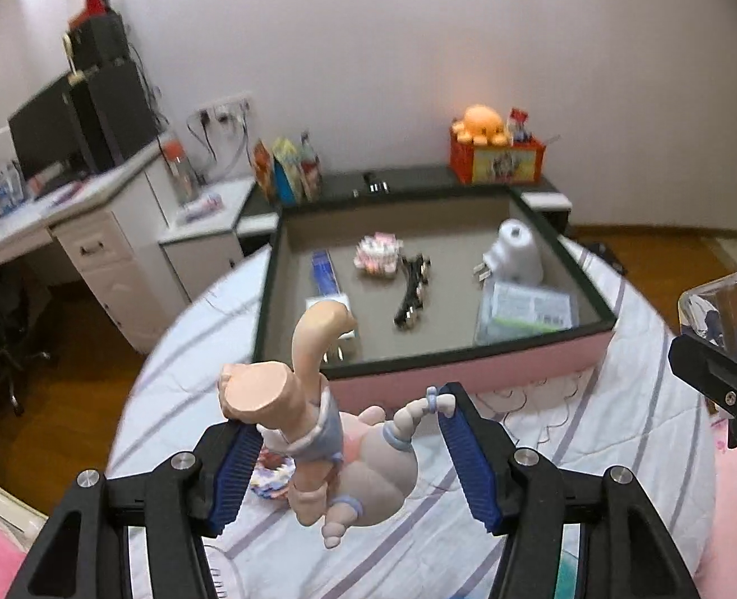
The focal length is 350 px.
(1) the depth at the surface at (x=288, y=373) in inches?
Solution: Approximately 3.1 inches.
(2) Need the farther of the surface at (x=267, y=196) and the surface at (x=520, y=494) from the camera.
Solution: The surface at (x=267, y=196).
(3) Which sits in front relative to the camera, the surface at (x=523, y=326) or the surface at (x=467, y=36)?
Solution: The surface at (x=523, y=326).
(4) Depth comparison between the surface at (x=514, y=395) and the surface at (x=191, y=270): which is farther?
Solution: The surface at (x=191, y=270).
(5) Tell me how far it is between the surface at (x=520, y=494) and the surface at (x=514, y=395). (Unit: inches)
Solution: Approximately 8.0 inches.
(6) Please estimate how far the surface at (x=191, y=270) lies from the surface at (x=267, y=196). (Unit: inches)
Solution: Approximately 15.4 inches.
